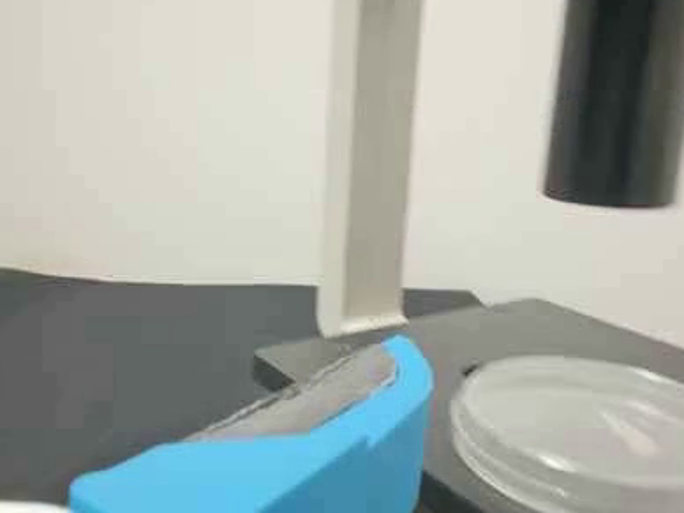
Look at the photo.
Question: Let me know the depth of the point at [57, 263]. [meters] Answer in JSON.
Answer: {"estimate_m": 1.008}

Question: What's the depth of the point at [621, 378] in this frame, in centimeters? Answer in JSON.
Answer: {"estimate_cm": 28.1}

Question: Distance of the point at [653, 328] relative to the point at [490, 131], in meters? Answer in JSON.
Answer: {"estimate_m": 0.302}

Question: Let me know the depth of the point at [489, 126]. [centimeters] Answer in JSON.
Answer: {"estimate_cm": 90.2}

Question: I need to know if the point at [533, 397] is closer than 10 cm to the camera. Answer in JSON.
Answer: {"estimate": false}

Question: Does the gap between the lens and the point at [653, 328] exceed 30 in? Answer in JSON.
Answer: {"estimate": true}

